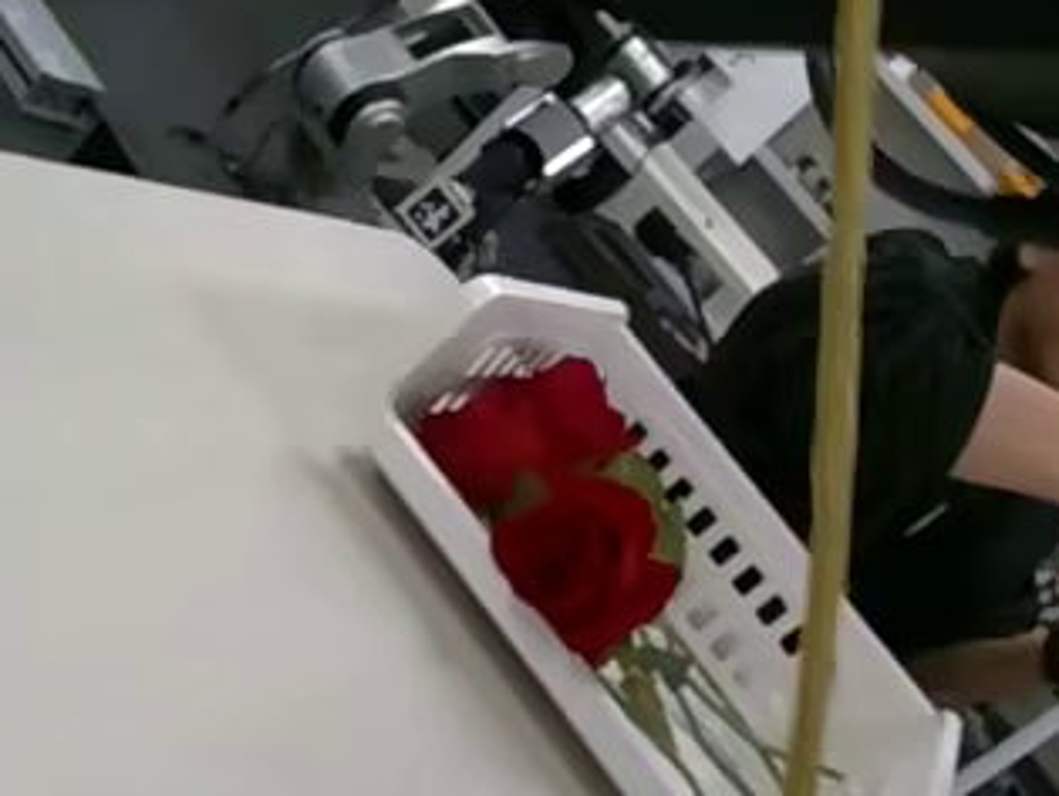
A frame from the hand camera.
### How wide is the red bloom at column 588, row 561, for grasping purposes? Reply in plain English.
It's about 7.8 centimetres across.

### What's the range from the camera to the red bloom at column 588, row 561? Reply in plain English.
65.7 centimetres from the camera.

